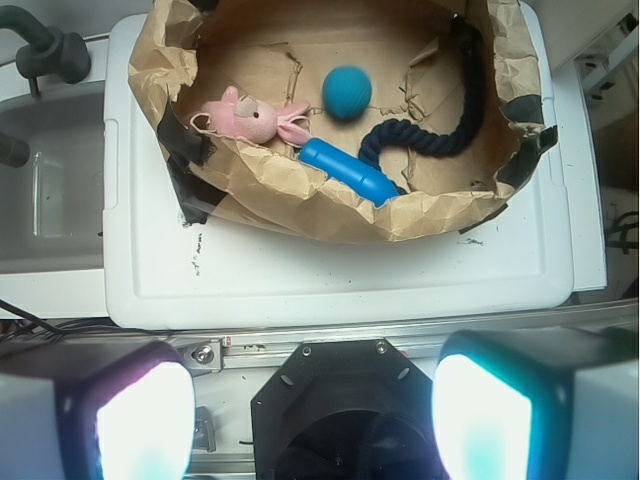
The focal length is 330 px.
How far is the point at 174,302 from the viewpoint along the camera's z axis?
0.28m

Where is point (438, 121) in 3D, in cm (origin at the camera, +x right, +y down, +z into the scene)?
(12.1, -11.1, 29.3)

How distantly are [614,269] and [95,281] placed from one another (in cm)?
48.2

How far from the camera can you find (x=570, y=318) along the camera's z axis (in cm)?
28.2

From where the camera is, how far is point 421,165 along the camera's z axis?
291 millimetres

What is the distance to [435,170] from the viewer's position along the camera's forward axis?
0.951 feet

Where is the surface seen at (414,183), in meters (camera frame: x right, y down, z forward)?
(0.098, -0.054, 0.290)

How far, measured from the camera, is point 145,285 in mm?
285

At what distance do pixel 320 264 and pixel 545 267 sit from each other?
0.20 meters

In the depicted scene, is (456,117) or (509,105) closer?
(509,105)

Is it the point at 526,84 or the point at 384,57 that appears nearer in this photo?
the point at 526,84

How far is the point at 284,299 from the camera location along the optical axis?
28.3 cm

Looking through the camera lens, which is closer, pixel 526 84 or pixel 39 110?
pixel 526 84

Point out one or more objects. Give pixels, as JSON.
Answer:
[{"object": "blue rope", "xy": [438, 143]}]

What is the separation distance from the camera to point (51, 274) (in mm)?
290

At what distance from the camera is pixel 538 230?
288 millimetres

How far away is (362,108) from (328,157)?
2.30 inches

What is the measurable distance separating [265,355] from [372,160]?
0.19m
